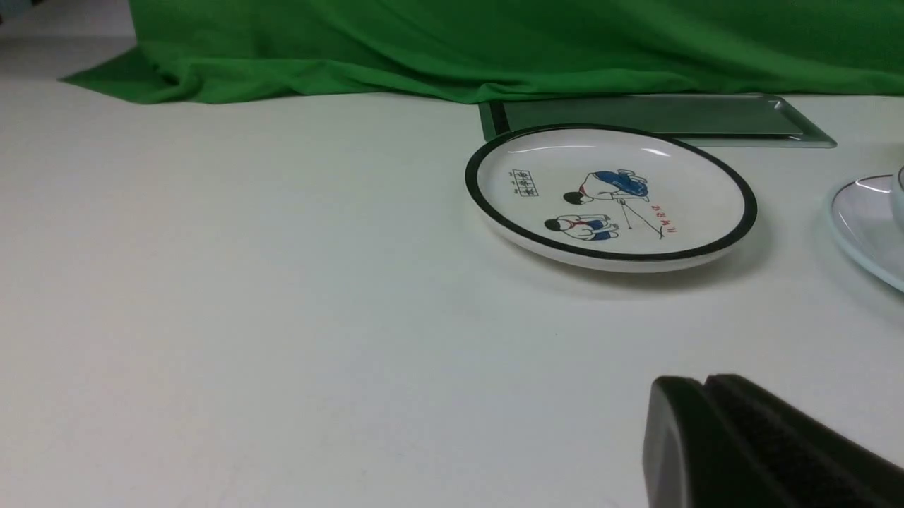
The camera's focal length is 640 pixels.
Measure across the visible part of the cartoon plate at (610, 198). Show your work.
Actual span ≈ 18.4 cm
Opposite edges: (465, 179), (755, 218)
Apparent span = √((755 − 465)² + (218 − 179)²) = 293 px
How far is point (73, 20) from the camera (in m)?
0.79
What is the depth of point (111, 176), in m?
0.47
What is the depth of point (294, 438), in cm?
28.0
